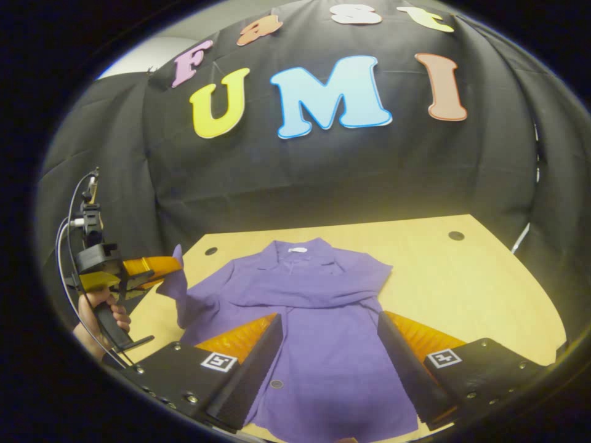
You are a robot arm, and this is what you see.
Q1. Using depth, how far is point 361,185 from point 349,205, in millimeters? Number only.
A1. 89

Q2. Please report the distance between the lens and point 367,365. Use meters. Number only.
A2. 0.202

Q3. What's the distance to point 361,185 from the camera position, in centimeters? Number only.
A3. 59.7

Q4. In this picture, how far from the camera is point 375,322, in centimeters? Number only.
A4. 27.4

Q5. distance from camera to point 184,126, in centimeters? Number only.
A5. 69.3

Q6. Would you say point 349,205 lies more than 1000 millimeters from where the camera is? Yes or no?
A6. No.

